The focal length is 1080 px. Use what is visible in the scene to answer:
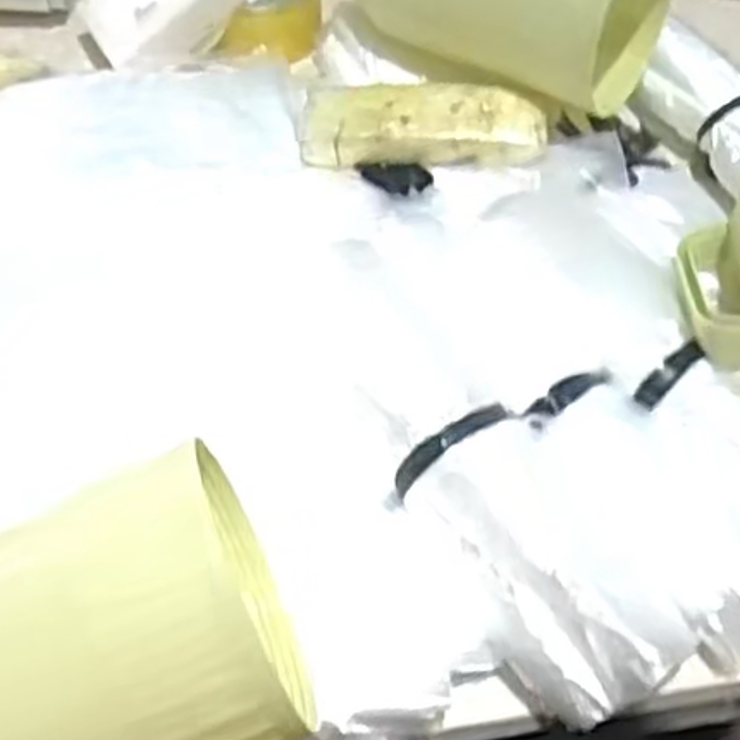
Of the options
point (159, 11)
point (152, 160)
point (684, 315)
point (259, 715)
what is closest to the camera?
point (259, 715)

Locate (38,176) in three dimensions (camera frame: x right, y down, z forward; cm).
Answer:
(-22.0, -12.9, 72.5)

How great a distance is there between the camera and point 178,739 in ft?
1.41

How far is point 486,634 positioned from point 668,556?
0.10 meters

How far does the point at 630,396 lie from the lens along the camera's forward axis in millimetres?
638

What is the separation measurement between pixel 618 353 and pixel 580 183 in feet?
0.49

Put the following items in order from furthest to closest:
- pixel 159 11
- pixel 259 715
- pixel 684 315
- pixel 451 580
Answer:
pixel 159 11
pixel 684 315
pixel 451 580
pixel 259 715

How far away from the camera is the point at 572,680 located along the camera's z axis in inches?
20.88

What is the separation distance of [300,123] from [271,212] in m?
0.11

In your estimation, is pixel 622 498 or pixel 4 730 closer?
pixel 4 730

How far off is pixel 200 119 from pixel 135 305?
0.19 m

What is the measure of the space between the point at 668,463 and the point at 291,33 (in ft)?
1.62

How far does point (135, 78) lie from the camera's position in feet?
2.66

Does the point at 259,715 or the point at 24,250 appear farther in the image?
the point at 24,250

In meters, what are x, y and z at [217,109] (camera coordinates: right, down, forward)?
(-0.111, -0.191, 0.795)

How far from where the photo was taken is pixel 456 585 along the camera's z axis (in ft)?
1.88

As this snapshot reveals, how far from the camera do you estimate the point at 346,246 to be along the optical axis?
2.247ft

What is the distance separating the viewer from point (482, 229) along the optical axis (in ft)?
2.29

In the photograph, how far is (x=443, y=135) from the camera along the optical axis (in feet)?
2.51

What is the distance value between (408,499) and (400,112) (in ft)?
1.03

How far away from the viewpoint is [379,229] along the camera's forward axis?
691mm

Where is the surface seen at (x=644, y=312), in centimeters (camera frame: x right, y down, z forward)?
(16.9, -3.6, 66.3)

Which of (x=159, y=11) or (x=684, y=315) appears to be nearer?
(x=684, y=315)
